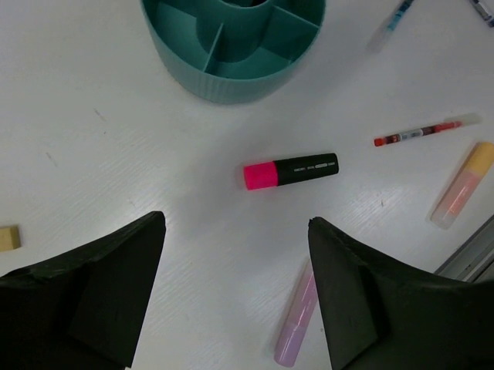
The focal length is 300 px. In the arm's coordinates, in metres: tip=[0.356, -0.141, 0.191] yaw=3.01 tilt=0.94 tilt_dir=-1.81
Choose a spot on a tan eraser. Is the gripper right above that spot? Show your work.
Tan eraser: at (8, 237)
Going straight down, the gripper lands at: (217, 211)
Offset right in the image ≈ -0.198 m
Offset up in the image ≈ -0.025 m
Image right, in the arm's axes = (cos(yaw), sin(yaw)) = (cos(3.01), sin(3.01)) = (-0.991, 0.131)
Image up, in the arm's axes = (-sin(yaw), cos(yaw)) = (-0.131, -0.991)
Move = offset right * image right + offset up * image up = -0.198 * (-0.991, 0.131) + (-0.025) * (-0.131, -0.991) = (0.199, -0.001) m
Goal = tip + move = (0.356, -0.141) + (0.199, -0.001) = (0.555, -0.142) m
Length of the move = sqrt(0.199^2 + (-0.001)^2) = 0.199 m
Lined up (within 0.02 m)? 0.199 >= 0.02, so no
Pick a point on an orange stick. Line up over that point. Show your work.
Orange stick: at (463, 185)
Going straight down, the gripper lands at: (217, 211)
Offset right in the image ≈ 0.290 m
Offset up in the image ≈ 0.031 m
Image right, in the arm's axes = (cos(yaw), sin(yaw)) = (cos(3.01), sin(3.01)) = (-0.991, 0.131)
Image up, in the arm's axes = (-sin(yaw), cos(yaw)) = (-0.131, -0.991)
Move = offset right * image right + offset up * image up = 0.290 * (-0.991, 0.131) + 0.031 * (-0.131, -0.991) = (-0.291, 0.007) m
Goal = tip + move = (0.356, -0.141) + (-0.291, 0.007) = (0.065, -0.134) m
Length of the move = sqrt((-0.291)^2 + 0.007^2) = 0.291 m
Lined up already (within 0.02 m)? 0.291 >= 0.02, so no
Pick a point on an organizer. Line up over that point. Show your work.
Organizer: at (231, 85)
Going straight down, the gripper lands at: (217, 211)
Offset right in the image ≈ 0.005 m
Offset up in the image ≈ 0.105 m
Image right, in the arm's axes = (cos(yaw), sin(yaw)) = (cos(3.01), sin(3.01)) = (-0.991, 0.131)
Image up, in the arm's axes = (-sin(yaw), cos(yaw)) = (-0.131, -0.991)
Move = offset right * image right + offset up * image up = 0.005 * (-0.991, 0.131) + 0.105 * (-0.131, -0.991) = (-0.019, -0.103) m
Goal = tip + move = (0.356, -0.141) + (-0.019, -0.103) = (0.337, -0.244) m
Length of the move = sqrt((-0.019)^2 + (-0.103)^2) = 0.105 m
Lined up already (within 0.02 m)? 0.105 >= 0.02, so no
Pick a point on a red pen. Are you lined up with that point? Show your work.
Red pen: at (420, 132)
Going straight down, the gripper lands at: (217, 211)
Offset right in the image ≈ 0.237 m
Offset up in the image ≈ 0.094 m
Image right, in the arm's axes = (cos(yaw), sin(yaw)) = (cos(3.01), sin(3.01)) = (-0.991, 0.131)
Image up, in the arm's axes = (-sin(yaw), cos(yaw)) = (-0.131, -0.991)
Move = offset right * image right + offset up * image up = 0.237 * (-0.991, 0.131) + 0.094 * (-0.131, -0.991) = (-0.247, -0.062) m
Goal = tip + move = (0.356, -0.141) + (-0.247, -0.062) = (0.109, -0.203) m
Length of the move = sqrt((-0.247)^2 + (-0.062)^2) = 0.255 m
Lined up (within 0.02 m)? 0.255 >= 0.02, so no
